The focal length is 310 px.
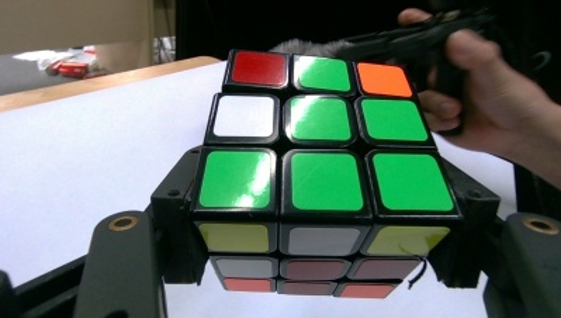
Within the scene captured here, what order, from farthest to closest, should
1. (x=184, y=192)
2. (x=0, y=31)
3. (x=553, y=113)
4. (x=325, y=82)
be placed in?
1. (x=0, y=31)
2. (x=553, y=113)
3. (x=325, y=82)
4. (x=184, y=192)

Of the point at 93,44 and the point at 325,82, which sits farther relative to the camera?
the point at 93,44

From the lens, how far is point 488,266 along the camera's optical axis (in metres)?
0.070

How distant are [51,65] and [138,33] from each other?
24.68 inches

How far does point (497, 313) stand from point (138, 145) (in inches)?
12.51

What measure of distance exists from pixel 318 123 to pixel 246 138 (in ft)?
0.069

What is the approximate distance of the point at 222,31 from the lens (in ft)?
4.505

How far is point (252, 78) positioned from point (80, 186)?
0.226 meters

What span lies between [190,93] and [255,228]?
0.399 metres

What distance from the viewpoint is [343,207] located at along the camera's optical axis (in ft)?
0.240

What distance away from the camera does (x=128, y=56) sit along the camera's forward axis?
5.572 ft

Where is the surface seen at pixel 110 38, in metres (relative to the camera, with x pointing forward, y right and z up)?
(1.502, -0.854, 0.604)

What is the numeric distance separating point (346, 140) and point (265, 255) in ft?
0.131

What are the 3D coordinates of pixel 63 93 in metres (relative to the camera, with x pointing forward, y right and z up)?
(0.400, -0.291, 0.088)

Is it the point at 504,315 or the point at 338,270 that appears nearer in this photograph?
the point at 504,315

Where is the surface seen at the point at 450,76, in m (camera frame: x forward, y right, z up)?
(0.244, 0.136, 0.066)

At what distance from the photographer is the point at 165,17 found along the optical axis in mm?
1651

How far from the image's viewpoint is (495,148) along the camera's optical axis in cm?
26.8

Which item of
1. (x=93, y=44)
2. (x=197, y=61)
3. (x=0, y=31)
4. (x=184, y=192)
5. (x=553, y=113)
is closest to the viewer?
(x=184, y=192)

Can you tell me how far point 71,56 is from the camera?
73.13 inches

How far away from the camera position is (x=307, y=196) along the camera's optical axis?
7.5 centimetres

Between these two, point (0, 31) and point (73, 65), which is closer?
point (0, 31)

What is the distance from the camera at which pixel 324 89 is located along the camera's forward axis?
0.094 meters
